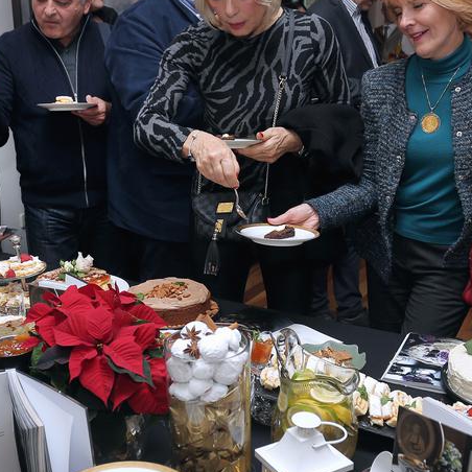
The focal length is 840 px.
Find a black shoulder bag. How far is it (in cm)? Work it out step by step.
Pixel: (243, 199)
Endpoints: (203, 273), (291, 18)
Size in the image = √((291 - 203)² + (273 - 18)²) = 270 px
Real size ≈ 67.3 cm
Distance from the camera = focal length · real size / size in the image = 840 · 67.3 / 270 = 209.4 cm
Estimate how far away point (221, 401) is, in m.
1.185
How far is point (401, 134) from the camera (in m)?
2.041
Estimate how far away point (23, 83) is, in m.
2.805
